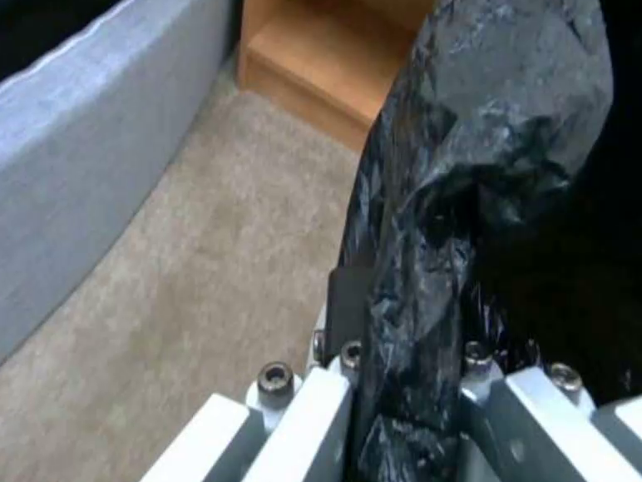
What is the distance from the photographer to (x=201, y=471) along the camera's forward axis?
0.072 m

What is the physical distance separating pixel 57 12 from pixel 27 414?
0.284m

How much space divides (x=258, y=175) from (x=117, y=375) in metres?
0.295

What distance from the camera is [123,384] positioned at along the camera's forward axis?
0.440 meters

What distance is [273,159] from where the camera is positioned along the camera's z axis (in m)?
0.668

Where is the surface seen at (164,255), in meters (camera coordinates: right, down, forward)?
(-0.196, 0.014, 0.532)

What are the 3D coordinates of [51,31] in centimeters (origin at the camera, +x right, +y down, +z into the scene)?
(-24.1, -14.1, 39.1)

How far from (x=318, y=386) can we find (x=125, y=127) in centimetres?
45.0

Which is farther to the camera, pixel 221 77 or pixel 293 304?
pixel 221 77

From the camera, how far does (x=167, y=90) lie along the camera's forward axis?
53.4 centimetres

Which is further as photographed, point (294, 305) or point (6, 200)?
point (294, 305)

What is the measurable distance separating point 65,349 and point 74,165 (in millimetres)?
147

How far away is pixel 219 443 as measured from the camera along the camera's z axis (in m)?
0.078

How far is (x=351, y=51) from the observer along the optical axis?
76.7cm

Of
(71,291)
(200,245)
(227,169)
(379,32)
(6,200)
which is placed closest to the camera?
(6,200)

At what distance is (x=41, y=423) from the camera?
40.6 cm

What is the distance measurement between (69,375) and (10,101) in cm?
20.3

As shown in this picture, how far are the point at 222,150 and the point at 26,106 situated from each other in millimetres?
301

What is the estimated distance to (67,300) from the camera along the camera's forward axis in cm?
47.3

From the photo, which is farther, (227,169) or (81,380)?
(227,169)

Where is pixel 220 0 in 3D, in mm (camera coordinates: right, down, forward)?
(-145, -265, 620)

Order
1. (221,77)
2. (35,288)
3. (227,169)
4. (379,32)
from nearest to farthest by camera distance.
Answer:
(35,288) < (227,169) < (221,77) < (379,32)

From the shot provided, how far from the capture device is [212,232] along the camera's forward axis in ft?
1.859
